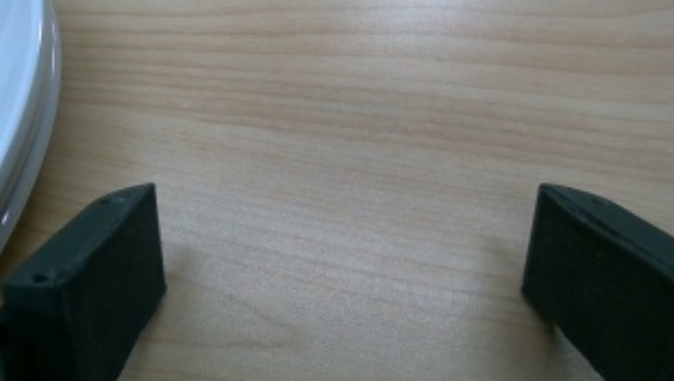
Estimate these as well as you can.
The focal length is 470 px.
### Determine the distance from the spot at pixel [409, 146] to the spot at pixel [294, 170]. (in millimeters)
30 millimeters

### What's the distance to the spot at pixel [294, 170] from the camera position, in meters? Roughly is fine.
0.12 meters

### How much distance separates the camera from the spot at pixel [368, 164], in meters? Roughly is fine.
0.12 meters

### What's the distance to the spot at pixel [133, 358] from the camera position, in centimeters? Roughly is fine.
9 centimeters

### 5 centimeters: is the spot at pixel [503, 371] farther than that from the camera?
yes

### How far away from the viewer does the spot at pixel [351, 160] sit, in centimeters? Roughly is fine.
12 centimeters

